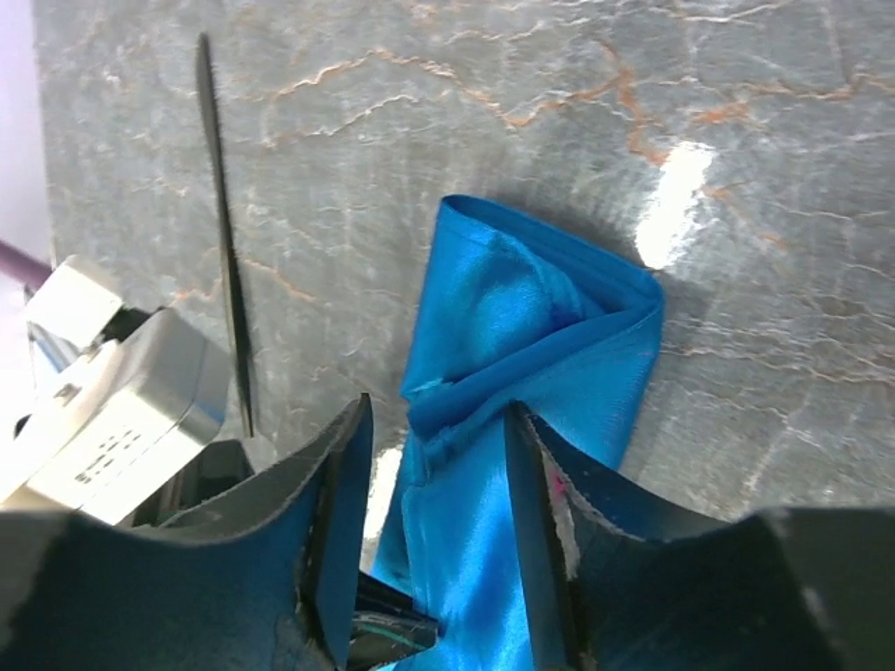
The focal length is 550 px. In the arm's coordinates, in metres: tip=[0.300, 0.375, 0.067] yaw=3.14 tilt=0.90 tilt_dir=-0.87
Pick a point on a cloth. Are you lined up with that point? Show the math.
Cloth: at (536, 318)
Spot straight below the gripper: (493, 389)
Offset right in the image ≈ 0.010 m
Offset up in the image ≈ 0.022 m
Image right, in the arm's axes = (cos(yaw), sin(yaw)) = (cos(3.14), sin(3.14)) = (-1.000, 0.002)
Image up, in the arm's axes = (-sin(yaw), cos(yaw)) = (-0.002, -1.000)
Move = offset right * image right + offset up * image up = 0.010 * (-1.000, 0.002) + 0.022 * (-0.002, -1.000) = (-0.010, -0.022) m
Goal = tip + move = (0.300, 0.375) + (-0.010, -0.022) = (0.290, 0.353) m
Length of the move = sqrt((-0.010)^2 + (-0.022)^2) = 0.024 m
Lined up (within 0.02 m)? 0.024 >= 0.02, so no
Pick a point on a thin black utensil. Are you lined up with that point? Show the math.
Thin black utensil: at (234, 306)
Spot straight below the gripper: (493, 389)
Offset right in the image ≈ -0.185 m
Offset up in the image ≈ 0.005 m
Image right, in the arm's axes = (cos(yaw), sin(yaw)) = (cos(3.14), sin(3.14)) = (-1.000, 0.002)
Image up, in the arm's axes = (-sin(yaw), cos(yaw)) = (-0.002, -1.000)
Move = offset right * image right + offset up * image up = -0.185 * (-1.000, 0.002) + 0.005 * (-0.002, -1.000) = (0.185, -0.005) m
Goal = tip + move = (0.300, 0.375) + (0.185, -0.005) = (0.485, 0.370) m
Length of the move = sqrt(0.185^2 + (-0.005)^2) = 0.185 m
Lined up (within 0.02 m)? 0.185 >= 0.02, so no
